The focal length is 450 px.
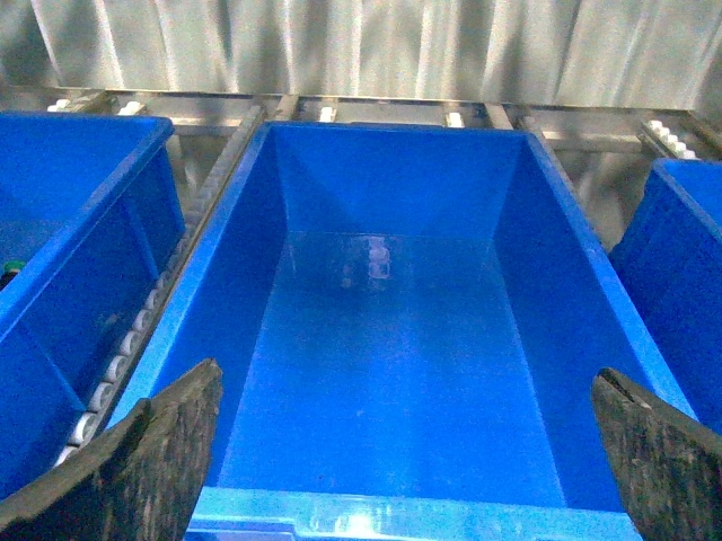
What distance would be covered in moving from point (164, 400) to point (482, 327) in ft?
1.69

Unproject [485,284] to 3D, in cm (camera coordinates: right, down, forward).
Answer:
(17.3, 1.1, 62.2)

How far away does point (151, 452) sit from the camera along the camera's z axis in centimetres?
7.4

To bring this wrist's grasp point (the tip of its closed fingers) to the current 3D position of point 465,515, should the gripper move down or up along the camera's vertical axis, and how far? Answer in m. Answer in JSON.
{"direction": "down", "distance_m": 0.096}

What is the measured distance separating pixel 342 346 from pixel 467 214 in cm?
28.9

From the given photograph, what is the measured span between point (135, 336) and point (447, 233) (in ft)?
1.48

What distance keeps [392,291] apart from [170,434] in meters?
0.53

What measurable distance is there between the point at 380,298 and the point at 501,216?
22.6cm

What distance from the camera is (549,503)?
391mm

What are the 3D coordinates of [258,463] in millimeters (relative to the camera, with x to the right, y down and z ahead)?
(-94, 173, 415)

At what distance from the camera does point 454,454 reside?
0.43m

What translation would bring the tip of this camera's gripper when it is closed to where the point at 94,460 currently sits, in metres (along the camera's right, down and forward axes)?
(-0.050, 0.007, -0.033)

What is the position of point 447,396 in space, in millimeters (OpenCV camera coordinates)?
(93, 127, 480)

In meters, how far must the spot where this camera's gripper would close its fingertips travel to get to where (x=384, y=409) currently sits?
0.38

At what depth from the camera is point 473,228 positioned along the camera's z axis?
2.246ft

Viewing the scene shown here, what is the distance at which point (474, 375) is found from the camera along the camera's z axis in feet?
1.64

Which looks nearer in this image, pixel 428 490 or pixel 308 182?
pixel 428 490

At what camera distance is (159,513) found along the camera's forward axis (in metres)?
0.08

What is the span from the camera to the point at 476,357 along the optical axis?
521mm

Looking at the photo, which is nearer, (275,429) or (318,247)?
(275,429)

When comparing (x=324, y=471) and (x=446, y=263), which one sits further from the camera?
(x=446, y=263)

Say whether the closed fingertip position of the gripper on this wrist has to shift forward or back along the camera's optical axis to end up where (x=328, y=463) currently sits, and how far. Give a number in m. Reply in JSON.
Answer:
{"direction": "forward", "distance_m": 0.316}

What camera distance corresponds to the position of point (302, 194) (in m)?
0.67

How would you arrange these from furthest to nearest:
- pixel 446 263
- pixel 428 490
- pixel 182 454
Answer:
pixel 446 263 → pixel 428 490 → pixel 182 454

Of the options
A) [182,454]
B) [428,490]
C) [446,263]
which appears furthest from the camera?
[446,263]

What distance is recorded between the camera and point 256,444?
16.92 inches

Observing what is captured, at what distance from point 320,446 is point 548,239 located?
32.8 centimetres
